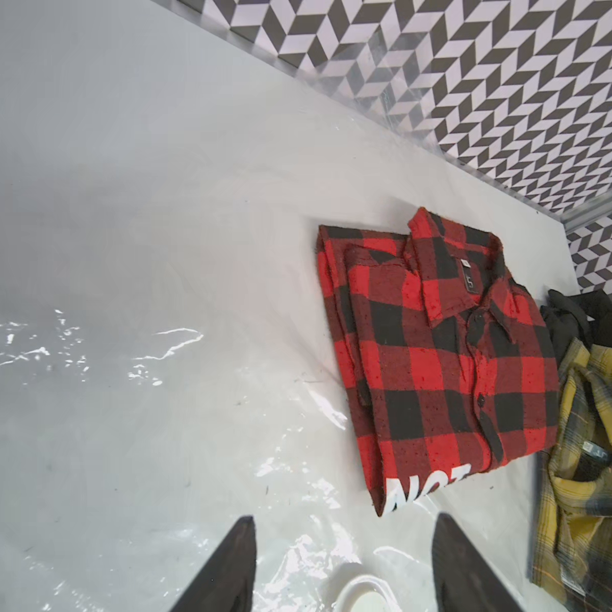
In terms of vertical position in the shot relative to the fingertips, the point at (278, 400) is further up.
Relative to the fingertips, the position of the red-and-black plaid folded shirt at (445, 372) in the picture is higher.
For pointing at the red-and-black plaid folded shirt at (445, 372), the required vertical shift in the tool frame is down.
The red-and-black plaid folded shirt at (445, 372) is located 9.9 in from the end effector's fingertips.
